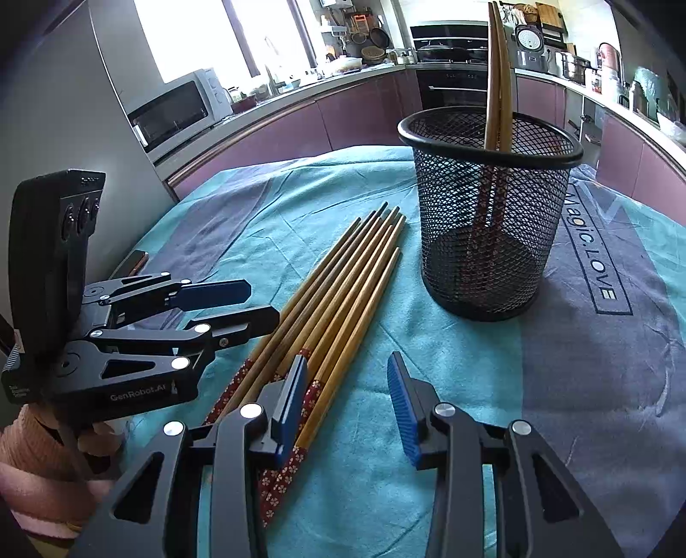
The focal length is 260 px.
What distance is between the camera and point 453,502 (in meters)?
0.04

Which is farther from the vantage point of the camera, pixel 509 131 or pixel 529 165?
pixel 509 131

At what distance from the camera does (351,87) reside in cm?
106.6

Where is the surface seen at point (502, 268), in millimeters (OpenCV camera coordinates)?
(73, -14, 107)

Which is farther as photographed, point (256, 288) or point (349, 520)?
point (256, 288)

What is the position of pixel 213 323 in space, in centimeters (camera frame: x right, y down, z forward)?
(-7.0, 1.4, 12.8)

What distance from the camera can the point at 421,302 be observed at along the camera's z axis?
15.6cm

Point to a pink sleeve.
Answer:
[38, 455]

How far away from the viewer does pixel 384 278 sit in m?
0.17

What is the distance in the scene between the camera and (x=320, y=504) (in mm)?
96

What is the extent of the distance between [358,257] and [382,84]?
6.010 feet

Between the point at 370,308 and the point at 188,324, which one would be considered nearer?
the point at 188,324

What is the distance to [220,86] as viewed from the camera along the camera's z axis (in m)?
0.67

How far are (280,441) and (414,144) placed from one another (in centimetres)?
11.4

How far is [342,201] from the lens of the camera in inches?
9.85

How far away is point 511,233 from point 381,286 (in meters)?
0.09

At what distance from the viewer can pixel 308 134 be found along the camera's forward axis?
2.985ft

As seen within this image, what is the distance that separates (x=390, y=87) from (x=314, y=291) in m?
2.03
